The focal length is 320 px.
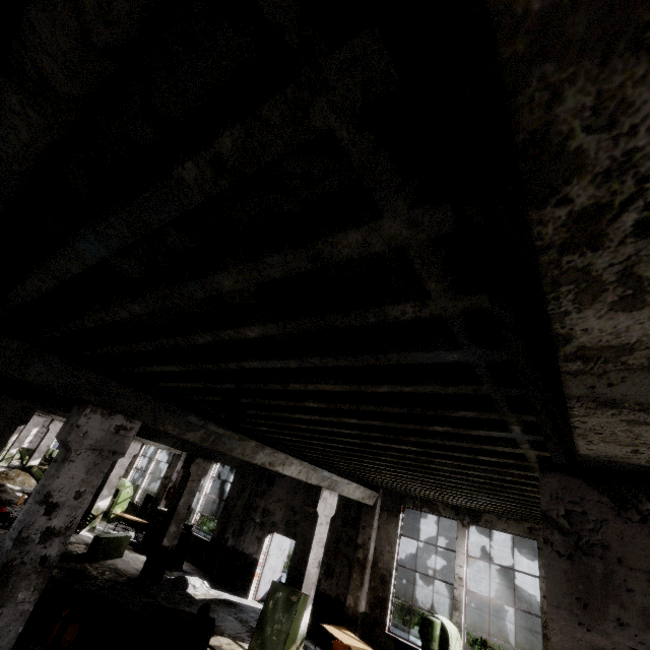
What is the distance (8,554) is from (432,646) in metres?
8.00

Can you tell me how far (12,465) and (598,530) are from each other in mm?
37765

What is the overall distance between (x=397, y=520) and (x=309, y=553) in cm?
358

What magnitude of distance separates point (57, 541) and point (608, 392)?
6.08m

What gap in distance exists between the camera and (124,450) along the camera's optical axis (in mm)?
4988

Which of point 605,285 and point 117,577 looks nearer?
point 605,285

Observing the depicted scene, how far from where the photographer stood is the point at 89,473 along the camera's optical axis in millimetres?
4617

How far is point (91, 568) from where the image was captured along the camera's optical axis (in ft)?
34.1

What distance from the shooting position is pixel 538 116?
0.35m

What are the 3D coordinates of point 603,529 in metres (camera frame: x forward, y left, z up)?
(1.21, -1.04, -0.76)

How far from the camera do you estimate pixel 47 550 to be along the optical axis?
4.18 m

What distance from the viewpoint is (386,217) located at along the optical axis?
1.22 meters

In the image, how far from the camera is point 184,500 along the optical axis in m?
11.7

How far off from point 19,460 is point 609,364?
42.1 metres

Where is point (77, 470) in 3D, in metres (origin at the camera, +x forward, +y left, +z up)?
(4.51, 3.43, -2.02)

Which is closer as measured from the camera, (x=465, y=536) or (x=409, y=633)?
(x=465, y=536)

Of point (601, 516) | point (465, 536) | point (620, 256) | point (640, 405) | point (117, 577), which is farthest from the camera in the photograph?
point (117, 577)

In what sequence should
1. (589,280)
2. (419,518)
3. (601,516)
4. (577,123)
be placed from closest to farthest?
(577,123), (589,280), (601,516), (419,518)

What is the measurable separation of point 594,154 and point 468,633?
2041 cm

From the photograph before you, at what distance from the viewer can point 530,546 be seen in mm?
15625

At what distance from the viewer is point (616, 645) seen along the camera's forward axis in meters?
1.07

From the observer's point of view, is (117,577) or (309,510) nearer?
(309,510)

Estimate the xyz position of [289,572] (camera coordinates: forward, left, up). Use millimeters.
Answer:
(8008, 863, -6093)
